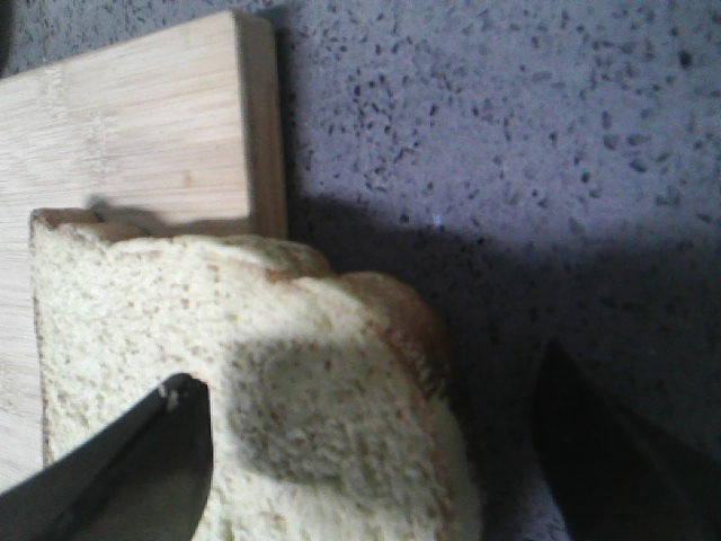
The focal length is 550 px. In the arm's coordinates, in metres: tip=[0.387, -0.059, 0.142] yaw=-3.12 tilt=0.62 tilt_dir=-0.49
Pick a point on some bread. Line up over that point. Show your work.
Bread: at (321, 363)
Spot straight below the gripper: (370, 409)
Error right in the image ≈ -0.012 m
Error up in the image ≈ 0.009 m
Image right, in the arm's axes = (cos(yaw), sin(yaw)) = (cos(-3.12), sin(-3.12)) = (-1.000, -0.022)
Image up, in the arm's axes = (-sin(yaw), cos(yaw)) = (0.022, -1.000)
Move = error right × image right + error up × image up = -0.012 × (-1.000, -0.022) + 0.009 × (0.022, -1.000) = (0.012, -0.009) m
Target = tip + move = (0.387, -0.059) + (0.012, -0.009) = (0.399, -0.068) m
Distance to move = √(0.012² + (-0.009)²) = 0.015 m
Lined up to begin with (within 0.02 m)? 0.015 < 0.02, so yes
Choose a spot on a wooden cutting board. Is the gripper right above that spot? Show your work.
Wooden cutting board: at (153, 130)
Spot straight below the gripper: (370, 409)
Error right in the image ≈ -0.082 m
Error up in the image ≈ 0.068 m
Image right, in the arm's axes = (cos(yaw), sin(yaw)) = (cos(-3.12), sin(-3.12)) = (-1.000, -0.022)
Image up, in the arm's axes = (-sin(yaw), cos(yaw)) = (0.022, -1.000)
Move = error right × image right + error up × image up = -0.082 × (-1.000, -0.022) + 0.068 × (0.022, -1.000) = (0.083, -0.066) m
Target = tip + move = (0.387, -0.059) + (0.083, -0.066) = (0.470, -0.125) m
Distance to move = √(0.083² + (-0.066)²) = 0.106 m
Lined up (within 0.02 m)? 0.106 ≥ 0.02, so no
